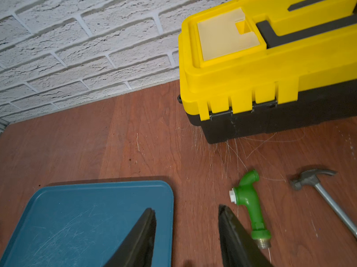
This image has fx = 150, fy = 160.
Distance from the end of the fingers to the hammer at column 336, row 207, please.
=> Distance is 24.3 cm.
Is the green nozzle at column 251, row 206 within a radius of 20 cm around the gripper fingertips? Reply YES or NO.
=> YES
